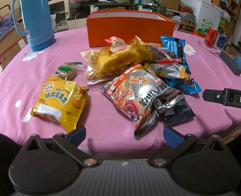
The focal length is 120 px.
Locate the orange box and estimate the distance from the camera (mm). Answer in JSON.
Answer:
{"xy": [130, 29], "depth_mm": 321}

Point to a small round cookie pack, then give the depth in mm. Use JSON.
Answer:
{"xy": [66, 70], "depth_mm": 246}

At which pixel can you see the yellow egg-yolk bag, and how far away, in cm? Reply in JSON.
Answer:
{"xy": [59, 99], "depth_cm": 17.3}

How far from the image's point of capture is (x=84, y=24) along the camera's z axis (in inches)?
53.66

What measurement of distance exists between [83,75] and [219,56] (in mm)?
616

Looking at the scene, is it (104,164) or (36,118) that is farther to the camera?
(36,118)

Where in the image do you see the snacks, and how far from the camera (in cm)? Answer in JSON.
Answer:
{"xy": [137, 75], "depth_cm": 18.8}

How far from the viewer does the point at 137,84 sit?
0.177m

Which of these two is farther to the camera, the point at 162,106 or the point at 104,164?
the point at 162,106

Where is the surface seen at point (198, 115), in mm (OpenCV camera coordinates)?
(154, 35, 198)

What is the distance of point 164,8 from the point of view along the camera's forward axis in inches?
46.00

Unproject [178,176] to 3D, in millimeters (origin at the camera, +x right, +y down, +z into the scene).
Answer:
(28, 38, 43)

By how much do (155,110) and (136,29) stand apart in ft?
0.918

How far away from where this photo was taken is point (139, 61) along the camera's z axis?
0.748ft

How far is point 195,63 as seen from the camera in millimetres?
326

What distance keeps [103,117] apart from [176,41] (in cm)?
26.9

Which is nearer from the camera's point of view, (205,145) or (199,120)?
(205,145)

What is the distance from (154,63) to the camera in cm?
22.3

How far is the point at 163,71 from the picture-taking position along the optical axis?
0.710 feet

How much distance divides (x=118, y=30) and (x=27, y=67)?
0.335m

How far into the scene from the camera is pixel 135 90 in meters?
0.174

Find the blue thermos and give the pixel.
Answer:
(36,21)
